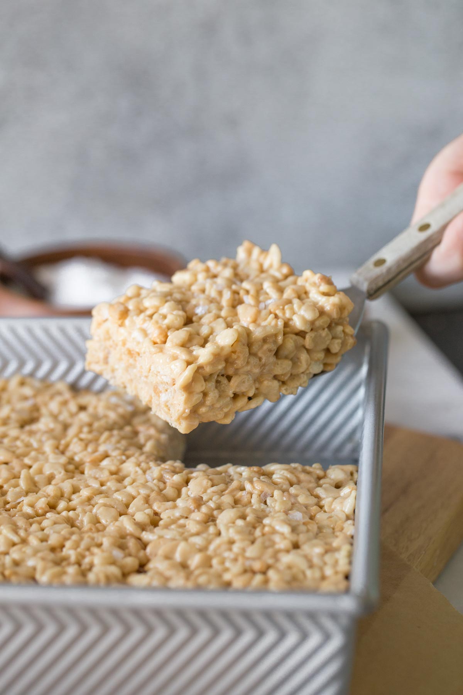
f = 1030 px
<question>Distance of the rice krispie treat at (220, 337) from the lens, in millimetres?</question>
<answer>292 mm</answer>
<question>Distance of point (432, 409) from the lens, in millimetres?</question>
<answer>399 mm</answer>
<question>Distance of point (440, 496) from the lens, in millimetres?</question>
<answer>336 mm</answer>
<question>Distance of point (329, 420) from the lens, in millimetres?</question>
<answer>346 mm</answer>
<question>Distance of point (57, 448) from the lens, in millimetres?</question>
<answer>322 mm</answer>
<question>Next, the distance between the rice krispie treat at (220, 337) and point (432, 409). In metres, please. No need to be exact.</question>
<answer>0.14 m</answer>
